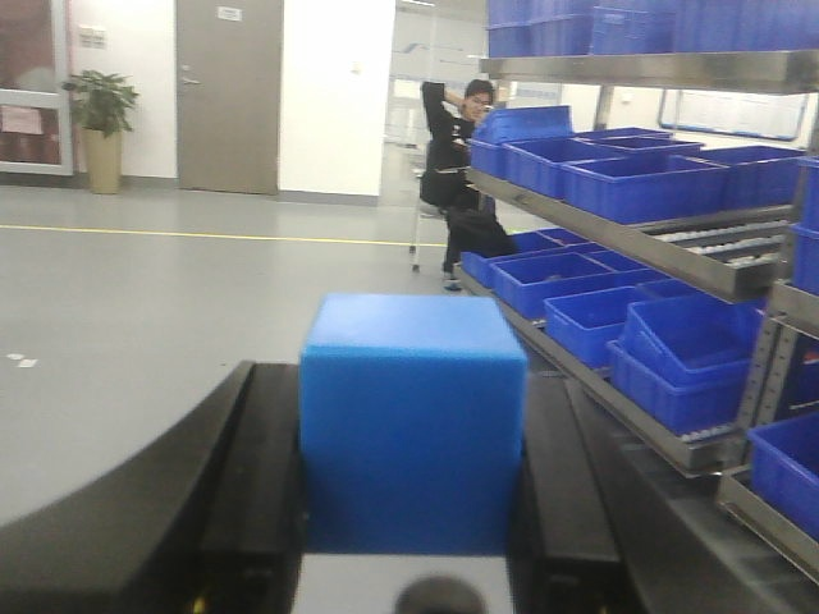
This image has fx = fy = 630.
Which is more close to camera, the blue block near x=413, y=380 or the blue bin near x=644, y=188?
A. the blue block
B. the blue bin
A. the blue block

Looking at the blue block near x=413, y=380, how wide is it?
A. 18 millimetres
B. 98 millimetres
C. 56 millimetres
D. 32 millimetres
D. 32 millimetres

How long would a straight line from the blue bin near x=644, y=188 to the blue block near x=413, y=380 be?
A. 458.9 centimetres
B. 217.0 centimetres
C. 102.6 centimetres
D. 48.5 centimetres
B. 217.0 centimetres

